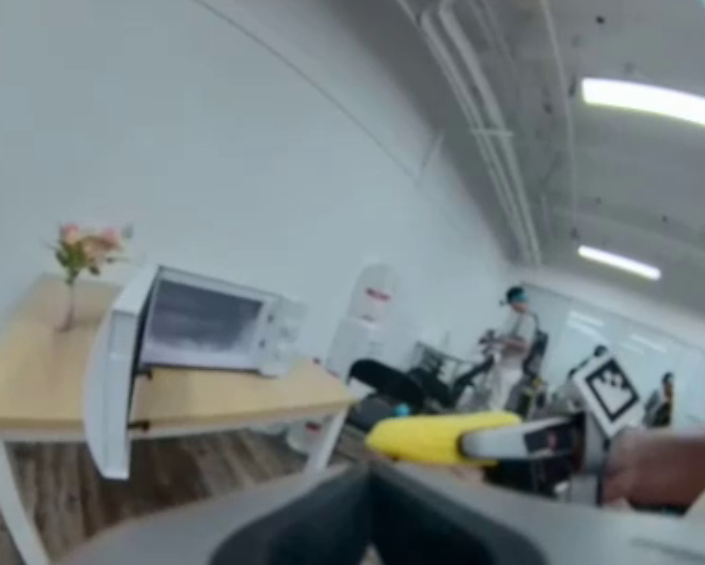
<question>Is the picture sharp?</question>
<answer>No, the picture is rather soft and blurry, especially in the background.</answer>
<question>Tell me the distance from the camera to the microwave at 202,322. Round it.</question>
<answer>Close to 0.8 m.</answer>
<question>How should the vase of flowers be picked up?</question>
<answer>Grip the slim vase gently and keep it upright so that it doesn't tip or get crushed.</answer>
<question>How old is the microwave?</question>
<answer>The photo can't show how old the microwave is.</answer>
